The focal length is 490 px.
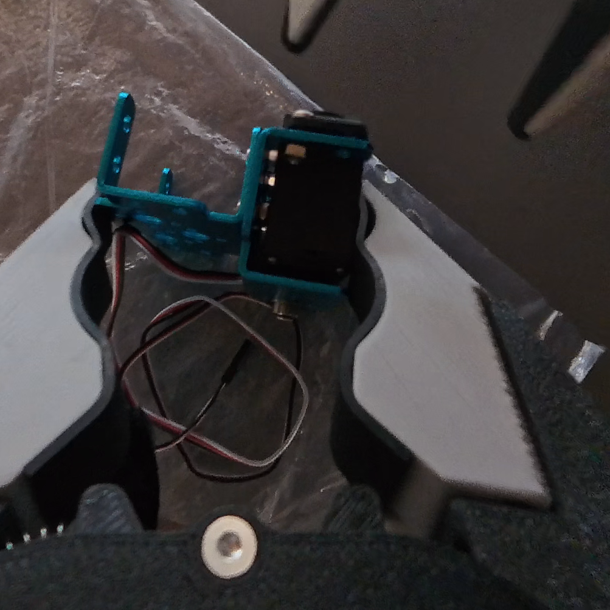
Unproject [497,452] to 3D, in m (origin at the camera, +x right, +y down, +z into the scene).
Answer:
(0.025, 0.018, 0.073)

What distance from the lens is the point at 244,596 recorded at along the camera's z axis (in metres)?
0.054

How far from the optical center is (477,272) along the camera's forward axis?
0.162 metres

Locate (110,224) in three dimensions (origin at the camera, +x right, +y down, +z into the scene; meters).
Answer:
(-0.051, -0.021, 0.119)

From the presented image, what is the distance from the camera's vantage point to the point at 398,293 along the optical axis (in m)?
0.096

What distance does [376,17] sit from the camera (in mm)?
168

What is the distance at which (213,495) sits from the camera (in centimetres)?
15.0

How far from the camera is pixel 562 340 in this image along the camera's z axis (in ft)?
0.530

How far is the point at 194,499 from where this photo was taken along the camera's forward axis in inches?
5.87

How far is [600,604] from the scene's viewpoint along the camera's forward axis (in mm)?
61

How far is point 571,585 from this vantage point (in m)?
0.062

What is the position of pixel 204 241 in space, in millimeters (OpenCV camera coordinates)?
(-27, -17, 124)
